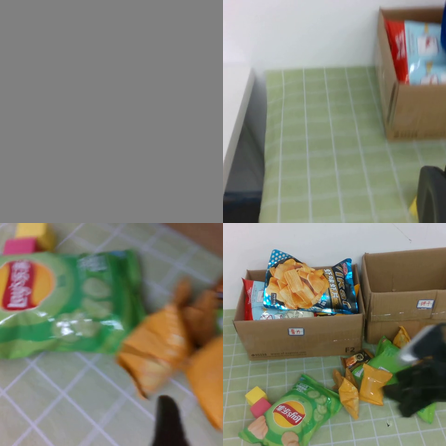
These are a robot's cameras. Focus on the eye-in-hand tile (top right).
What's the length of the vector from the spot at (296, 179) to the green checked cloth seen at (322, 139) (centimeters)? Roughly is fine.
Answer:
9 centimeters
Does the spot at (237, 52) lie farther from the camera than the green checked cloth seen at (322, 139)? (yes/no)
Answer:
yes
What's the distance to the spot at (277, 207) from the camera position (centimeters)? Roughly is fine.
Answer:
45 centimeters
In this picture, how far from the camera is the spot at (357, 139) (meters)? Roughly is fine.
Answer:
0.53 meters
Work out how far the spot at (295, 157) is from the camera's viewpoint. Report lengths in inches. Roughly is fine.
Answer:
20 inches
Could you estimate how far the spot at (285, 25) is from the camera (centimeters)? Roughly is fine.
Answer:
58 centimeters
